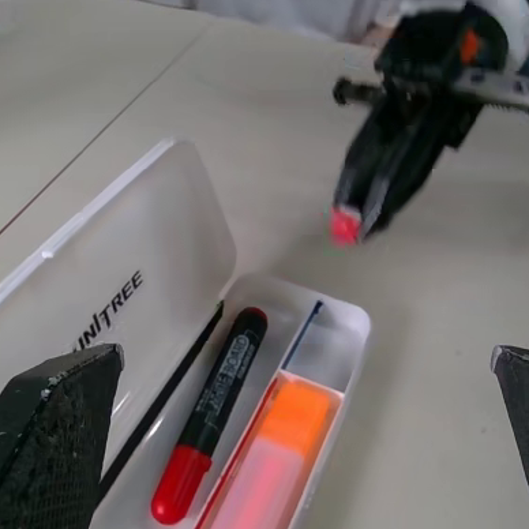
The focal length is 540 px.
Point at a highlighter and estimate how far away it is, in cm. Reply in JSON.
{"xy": [250, 525], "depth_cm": 22.8}
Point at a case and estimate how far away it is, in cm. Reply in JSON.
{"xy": [135, 274], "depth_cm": 25.2}
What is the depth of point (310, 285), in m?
0.342
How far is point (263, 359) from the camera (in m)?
0.301
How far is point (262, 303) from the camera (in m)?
0.327
